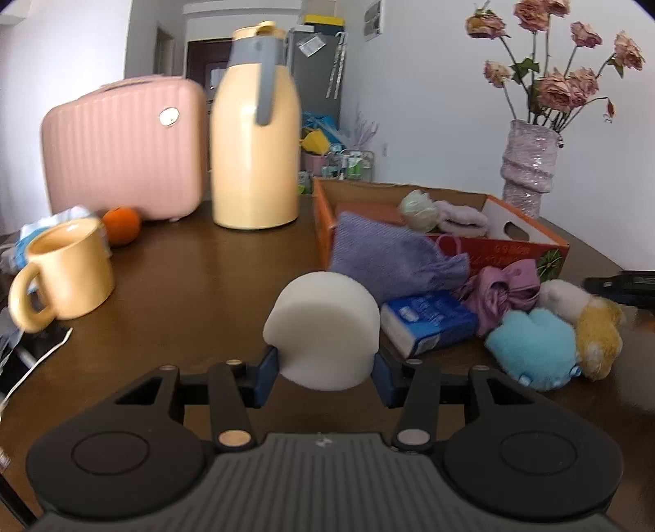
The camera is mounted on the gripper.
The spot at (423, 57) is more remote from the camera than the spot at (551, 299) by 3 feet.
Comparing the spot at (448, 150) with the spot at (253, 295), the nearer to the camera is the spot at (253, 295).
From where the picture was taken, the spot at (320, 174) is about 8 feet away.
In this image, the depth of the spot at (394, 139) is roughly 6 feet.
